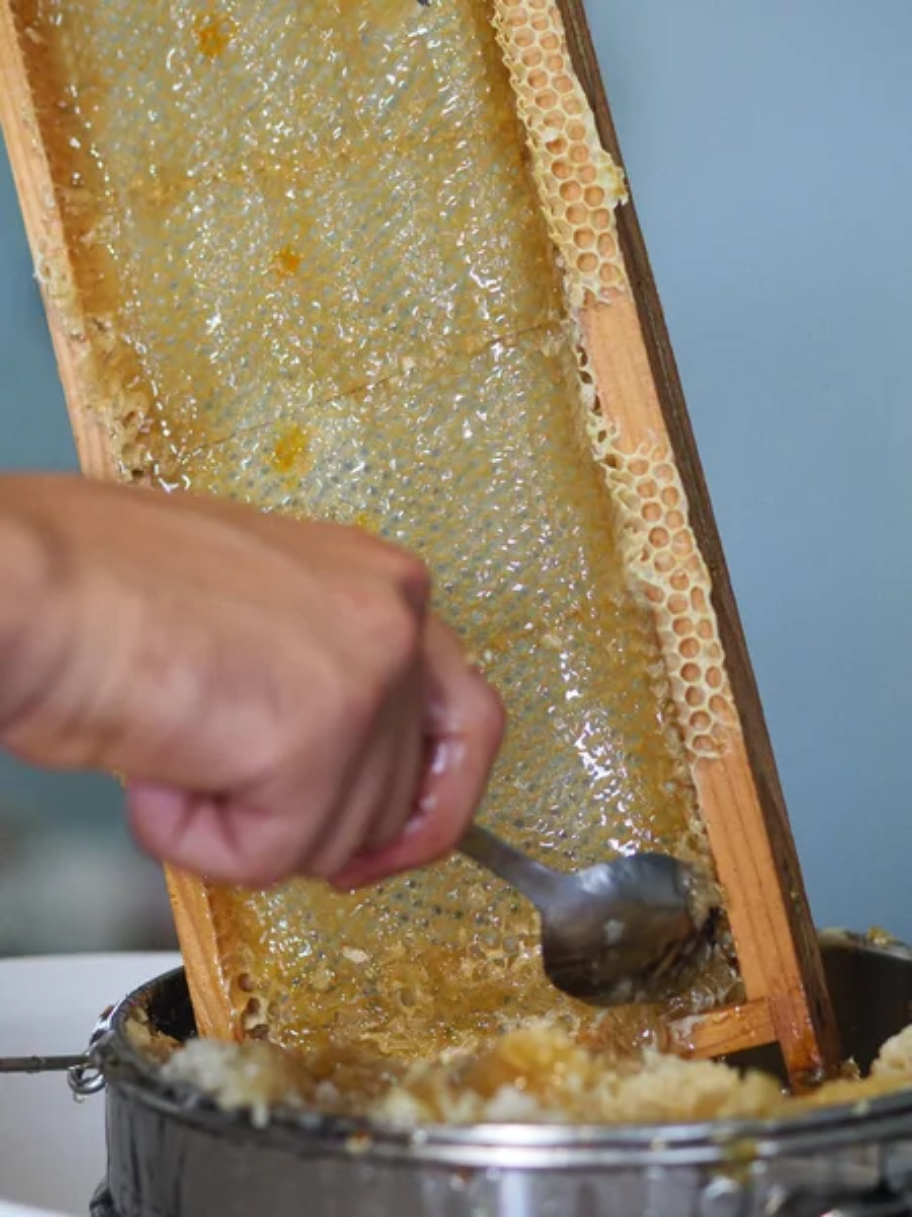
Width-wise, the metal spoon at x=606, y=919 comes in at 44 mm.
